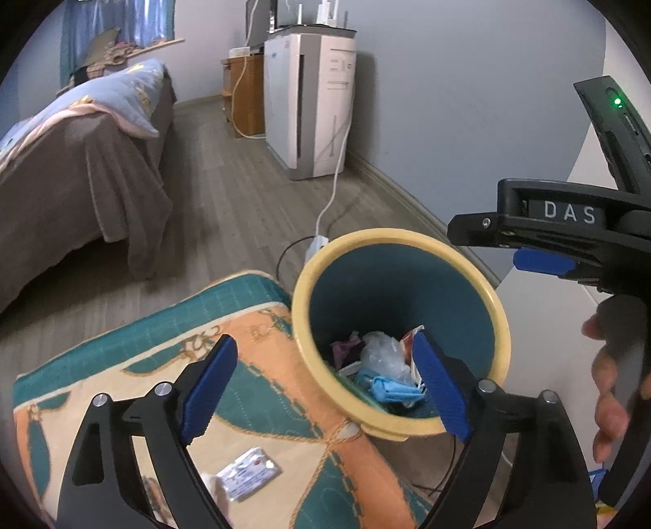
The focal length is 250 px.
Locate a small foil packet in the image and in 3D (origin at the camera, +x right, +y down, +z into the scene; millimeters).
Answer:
[248, 474], at (-65, 176, 149)

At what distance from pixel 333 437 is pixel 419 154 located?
74.0 centimetres

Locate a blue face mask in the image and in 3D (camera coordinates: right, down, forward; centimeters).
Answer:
[389, 390], at (9.1, 17.8, 31.7)

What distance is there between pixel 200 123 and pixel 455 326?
2059 mm

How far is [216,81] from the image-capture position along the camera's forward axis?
2.11 m

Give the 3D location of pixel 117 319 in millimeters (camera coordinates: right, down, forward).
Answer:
(-535, 139, 469)

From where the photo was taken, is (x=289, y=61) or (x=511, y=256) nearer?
(x=511, y=256)

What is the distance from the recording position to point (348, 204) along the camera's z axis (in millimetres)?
843

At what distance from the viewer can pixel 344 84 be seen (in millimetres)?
710

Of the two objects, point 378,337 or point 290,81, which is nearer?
point 378,337

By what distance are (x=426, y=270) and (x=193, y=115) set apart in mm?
2408

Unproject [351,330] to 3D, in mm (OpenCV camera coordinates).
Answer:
(48, 125, 462)

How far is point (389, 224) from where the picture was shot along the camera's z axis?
2.567 ft

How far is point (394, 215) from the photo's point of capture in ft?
2.67

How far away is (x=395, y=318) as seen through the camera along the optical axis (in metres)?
0.43

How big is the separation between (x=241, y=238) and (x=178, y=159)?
80.9cm

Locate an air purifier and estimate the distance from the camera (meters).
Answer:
[309, 106], 0.728 meters

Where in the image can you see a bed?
(80,171)

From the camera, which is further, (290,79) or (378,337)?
(290,79)

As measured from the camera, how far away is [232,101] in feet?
3.63

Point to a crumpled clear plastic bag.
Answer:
(381, 353)

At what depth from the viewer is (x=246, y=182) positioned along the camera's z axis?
0.91m
